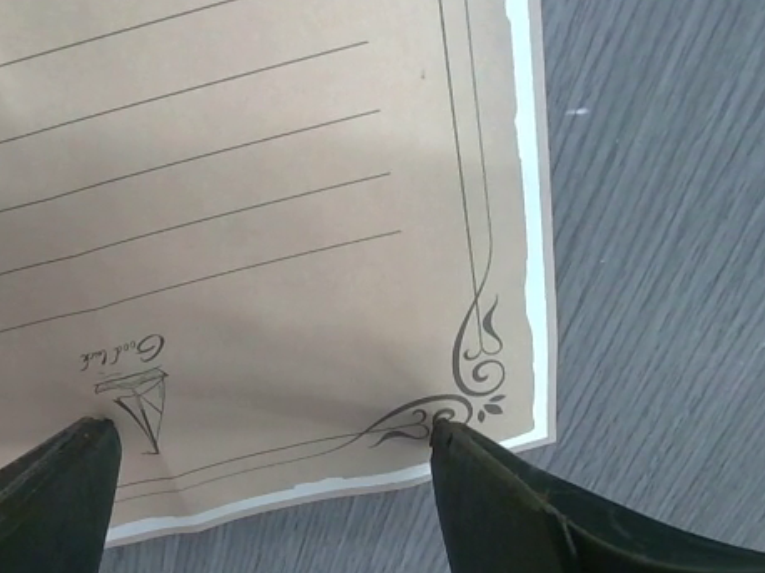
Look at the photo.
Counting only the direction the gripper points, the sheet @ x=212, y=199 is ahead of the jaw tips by 0.9 in.
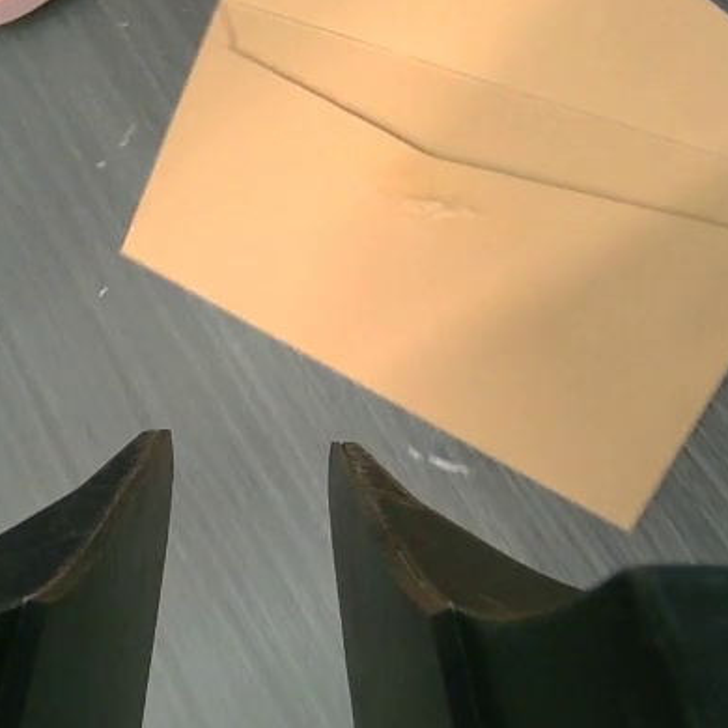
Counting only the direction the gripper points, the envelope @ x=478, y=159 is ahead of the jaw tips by 5.0 in.
